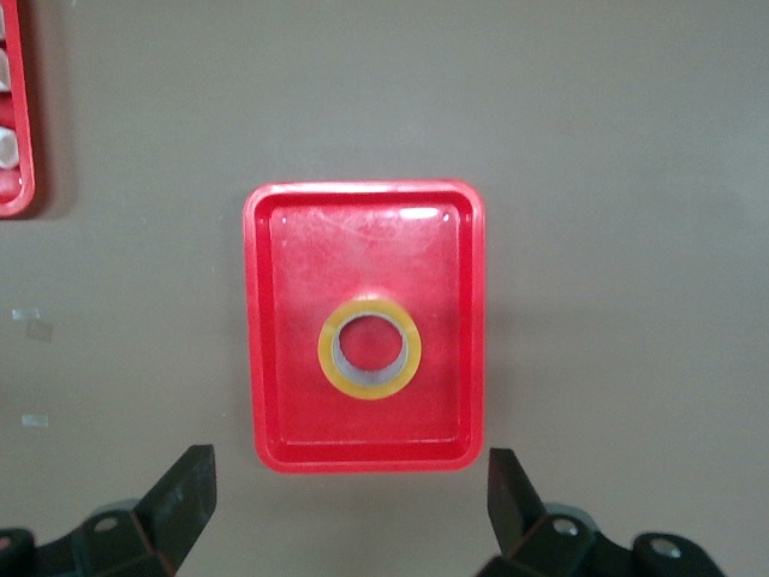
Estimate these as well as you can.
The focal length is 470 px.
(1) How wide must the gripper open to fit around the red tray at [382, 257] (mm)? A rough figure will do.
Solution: My estimate is 263 millimeters.
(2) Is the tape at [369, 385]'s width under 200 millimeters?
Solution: Yes
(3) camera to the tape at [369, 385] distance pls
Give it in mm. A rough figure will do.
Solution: 511 millimeters from the camera.
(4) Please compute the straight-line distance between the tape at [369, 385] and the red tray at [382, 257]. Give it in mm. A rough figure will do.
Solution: Best guess: 145 millimeters.
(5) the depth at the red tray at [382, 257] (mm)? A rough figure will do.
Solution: I'd say 540 millimeters.
